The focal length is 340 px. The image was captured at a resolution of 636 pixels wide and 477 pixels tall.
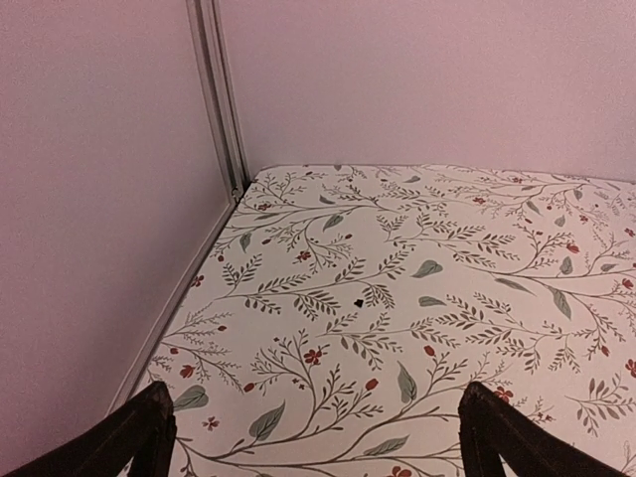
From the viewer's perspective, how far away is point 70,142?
20.5cm

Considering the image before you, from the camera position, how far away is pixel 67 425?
0.595 ft

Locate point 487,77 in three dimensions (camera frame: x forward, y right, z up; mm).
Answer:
(361, 219, 199)

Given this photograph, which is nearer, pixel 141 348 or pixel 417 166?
pixel 141 348

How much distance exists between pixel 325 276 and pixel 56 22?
1.021 ft

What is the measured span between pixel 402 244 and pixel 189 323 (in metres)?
0.212

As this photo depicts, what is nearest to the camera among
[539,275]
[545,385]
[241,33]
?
[545,385]

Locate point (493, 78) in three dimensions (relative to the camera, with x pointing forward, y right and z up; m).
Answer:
(0.360, 0.227, 0.198)

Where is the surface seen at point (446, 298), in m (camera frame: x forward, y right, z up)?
(0.265, 0.109, -0.054)

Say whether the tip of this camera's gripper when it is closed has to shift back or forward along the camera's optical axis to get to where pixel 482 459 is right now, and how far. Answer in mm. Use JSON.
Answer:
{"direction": "back", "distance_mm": 18}

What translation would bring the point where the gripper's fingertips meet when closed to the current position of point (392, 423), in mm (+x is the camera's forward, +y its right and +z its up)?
(95, 48, -68)

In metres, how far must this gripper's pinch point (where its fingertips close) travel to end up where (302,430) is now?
0.122

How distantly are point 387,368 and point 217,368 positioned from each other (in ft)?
0.408

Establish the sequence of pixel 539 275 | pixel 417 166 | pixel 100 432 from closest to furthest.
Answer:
pixel 100 432 < pixel 539 275 < pixel 417 166

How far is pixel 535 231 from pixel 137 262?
1.358ft

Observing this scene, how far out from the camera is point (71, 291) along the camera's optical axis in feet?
0.687

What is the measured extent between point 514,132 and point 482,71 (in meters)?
0.099

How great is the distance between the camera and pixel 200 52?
37.4 centimetres

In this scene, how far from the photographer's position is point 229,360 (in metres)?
0.238

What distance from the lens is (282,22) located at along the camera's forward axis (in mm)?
365

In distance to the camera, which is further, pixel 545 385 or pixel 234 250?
pixel 234 250

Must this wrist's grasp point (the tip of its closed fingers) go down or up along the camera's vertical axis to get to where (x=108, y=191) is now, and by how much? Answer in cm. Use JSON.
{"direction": "up", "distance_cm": 8.9}

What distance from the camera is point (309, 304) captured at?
0.276m

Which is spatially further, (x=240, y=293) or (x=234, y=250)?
(x=234, y=250)

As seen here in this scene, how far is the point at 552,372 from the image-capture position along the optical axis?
19.2 cm

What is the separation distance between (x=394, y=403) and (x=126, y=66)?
1.169ft

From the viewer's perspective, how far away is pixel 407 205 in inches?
14.98
